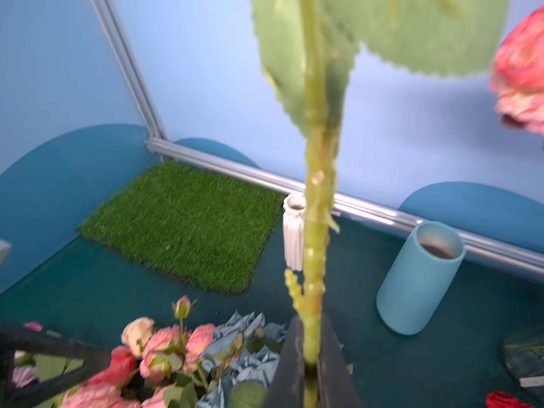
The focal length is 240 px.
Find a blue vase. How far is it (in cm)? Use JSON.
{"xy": [428, 261], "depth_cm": 33.4}
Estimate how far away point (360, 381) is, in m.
0.407
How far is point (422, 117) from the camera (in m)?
0.444
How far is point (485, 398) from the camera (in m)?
0.396
